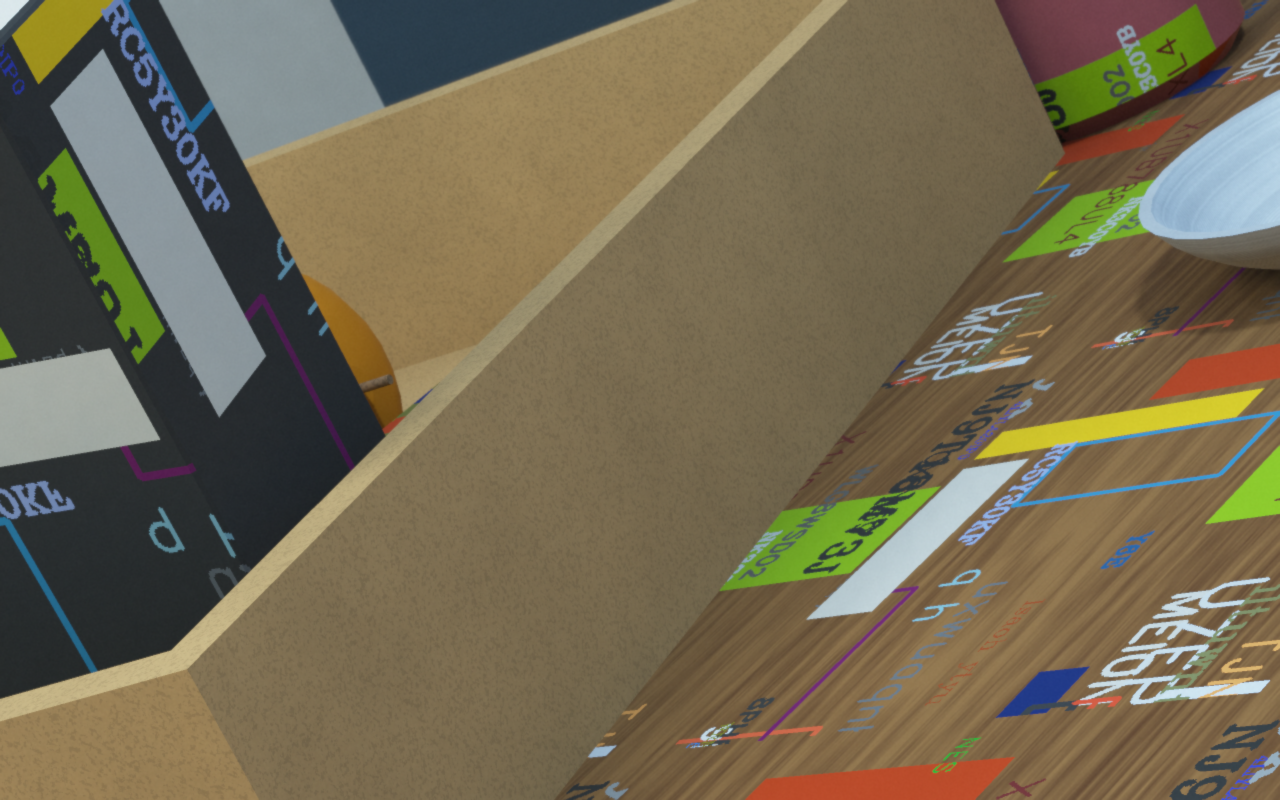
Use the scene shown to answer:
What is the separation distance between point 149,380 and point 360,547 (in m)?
0.051

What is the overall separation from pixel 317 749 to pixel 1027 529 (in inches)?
6.25

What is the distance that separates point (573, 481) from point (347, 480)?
0.208 feet

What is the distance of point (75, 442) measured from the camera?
2.428 feet

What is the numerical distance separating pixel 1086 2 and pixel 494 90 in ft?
0.557

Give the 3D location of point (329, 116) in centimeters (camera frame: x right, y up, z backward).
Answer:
(-12.9, 11.8, -160.0)

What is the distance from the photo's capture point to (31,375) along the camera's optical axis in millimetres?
734

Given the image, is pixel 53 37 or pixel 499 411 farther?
pixel 499 411

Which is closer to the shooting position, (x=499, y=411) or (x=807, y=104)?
(x=499, y=411)

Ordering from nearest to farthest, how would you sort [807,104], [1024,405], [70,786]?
[70,786] → [1024,405] → [807,104]

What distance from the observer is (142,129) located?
73.4 centimetres

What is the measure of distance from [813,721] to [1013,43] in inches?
12.75

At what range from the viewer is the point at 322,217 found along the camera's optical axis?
110.9 centimetres

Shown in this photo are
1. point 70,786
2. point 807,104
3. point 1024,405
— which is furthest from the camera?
point 807,104

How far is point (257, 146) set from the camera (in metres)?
1.572

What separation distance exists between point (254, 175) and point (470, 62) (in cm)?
328.7

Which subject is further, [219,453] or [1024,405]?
[1024,405]

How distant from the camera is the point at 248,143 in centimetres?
156.8

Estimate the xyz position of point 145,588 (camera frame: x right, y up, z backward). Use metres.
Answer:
(-0.097, -0.037, -0.757)

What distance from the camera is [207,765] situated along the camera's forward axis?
0.683 m

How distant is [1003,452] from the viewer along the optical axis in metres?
0.820

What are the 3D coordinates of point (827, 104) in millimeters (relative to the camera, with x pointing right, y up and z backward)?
(45, 70, -915)

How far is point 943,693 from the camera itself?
0.712 m
